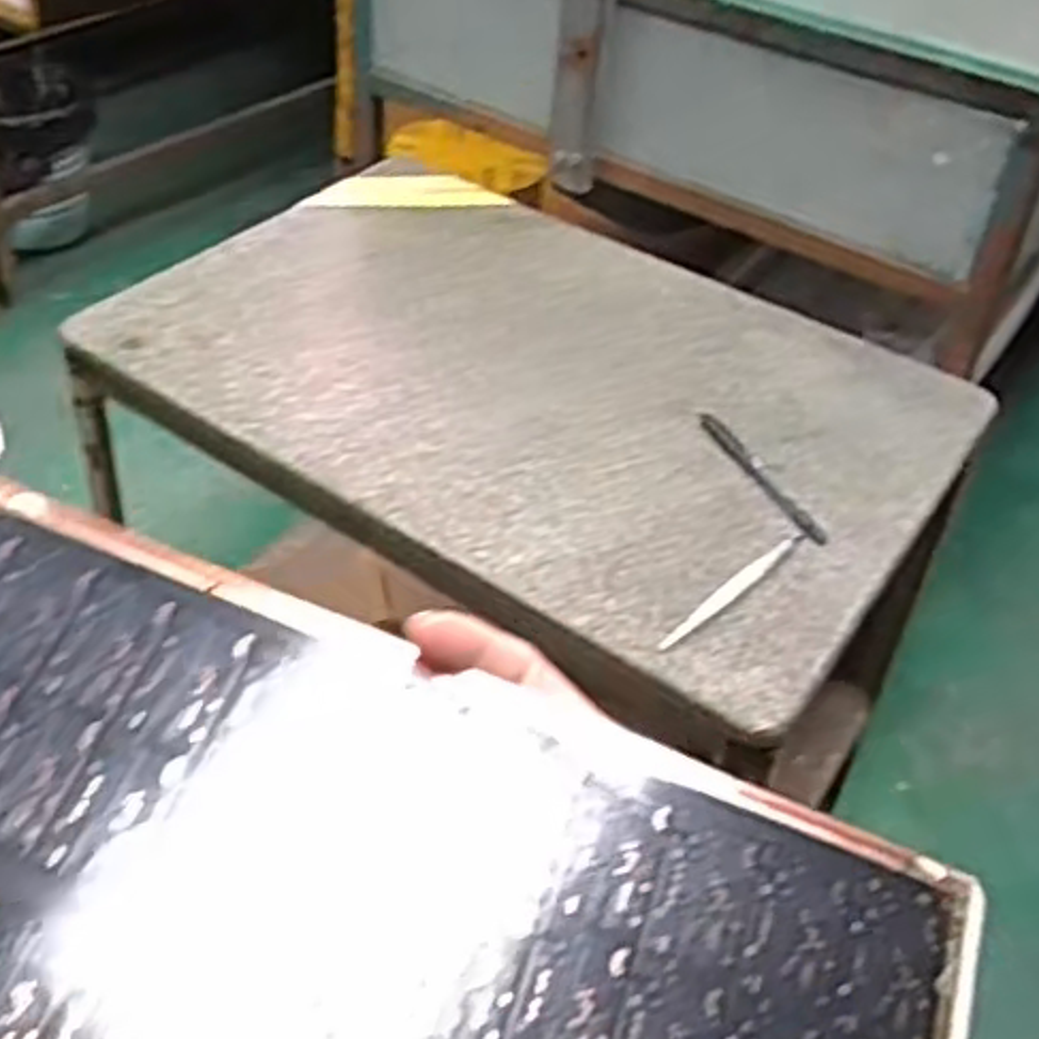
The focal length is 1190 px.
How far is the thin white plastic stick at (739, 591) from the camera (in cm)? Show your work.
Edge pixels: (661, 651), (799, 535)
Actual size ≈ 11.2 cm
Size in the image = √((799 - 661)² + (651 - 535)²) = 180 px
Depth = focal length · actual size / size in the image = 1190 · 11.2 / 180 = 74.0 cm
